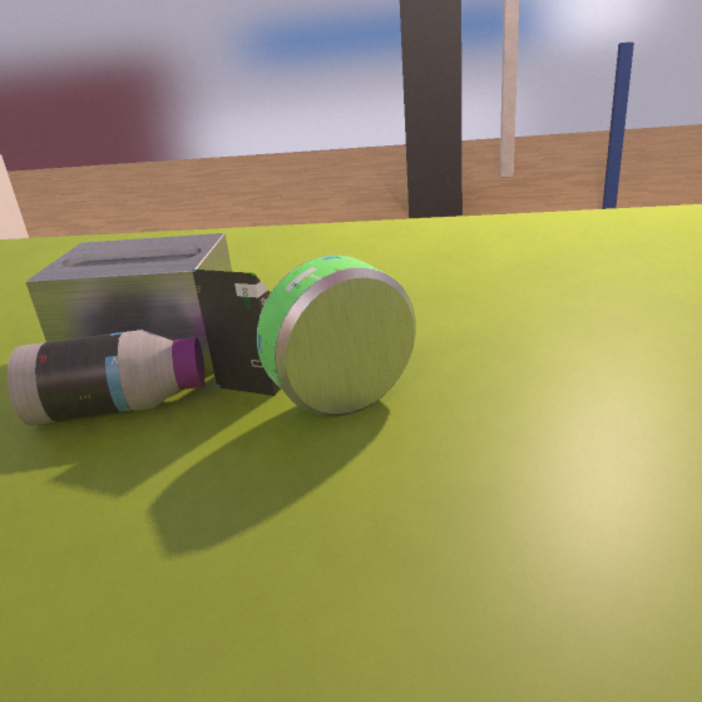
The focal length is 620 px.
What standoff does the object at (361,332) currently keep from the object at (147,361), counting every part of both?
1.7 inches

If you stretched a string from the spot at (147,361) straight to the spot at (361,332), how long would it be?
4.8 inches

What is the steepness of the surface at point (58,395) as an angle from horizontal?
83°

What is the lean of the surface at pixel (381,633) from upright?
90°

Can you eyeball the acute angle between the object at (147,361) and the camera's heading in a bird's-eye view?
85°

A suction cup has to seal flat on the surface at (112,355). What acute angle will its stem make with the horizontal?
53°

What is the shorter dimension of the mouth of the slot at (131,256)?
1.1 inches

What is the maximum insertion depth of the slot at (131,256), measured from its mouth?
0.2 inches

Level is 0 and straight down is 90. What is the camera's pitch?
27°

